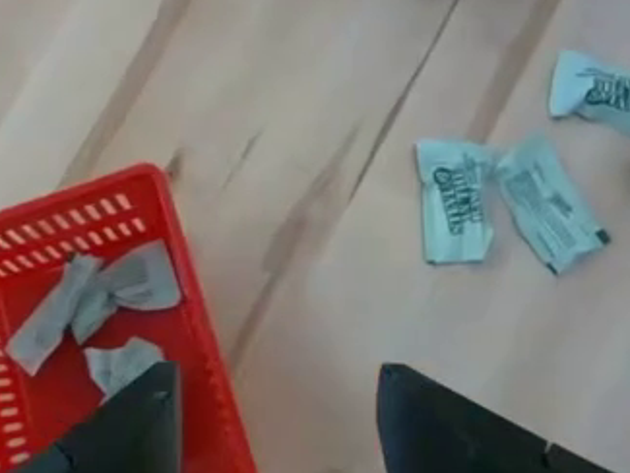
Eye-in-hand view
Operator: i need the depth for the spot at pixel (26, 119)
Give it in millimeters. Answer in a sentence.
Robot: The distance from the camera to the spot at pixel (26, 119) is 308 mm.
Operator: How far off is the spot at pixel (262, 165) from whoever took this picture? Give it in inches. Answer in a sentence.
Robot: Looking through the camera, the spot at pixel (262, 165) is about 12.2 in away.
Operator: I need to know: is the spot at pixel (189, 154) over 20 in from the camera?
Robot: No
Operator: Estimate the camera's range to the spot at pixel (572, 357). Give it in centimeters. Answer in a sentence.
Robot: Along the camera's viewing axis, the spot at pixel (572, 357) is 29.9 cm out.
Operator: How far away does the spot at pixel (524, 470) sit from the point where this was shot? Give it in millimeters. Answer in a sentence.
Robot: The depth of the spot at pixel (524, 470) is 70 mm.
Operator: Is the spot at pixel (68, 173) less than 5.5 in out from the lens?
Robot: No
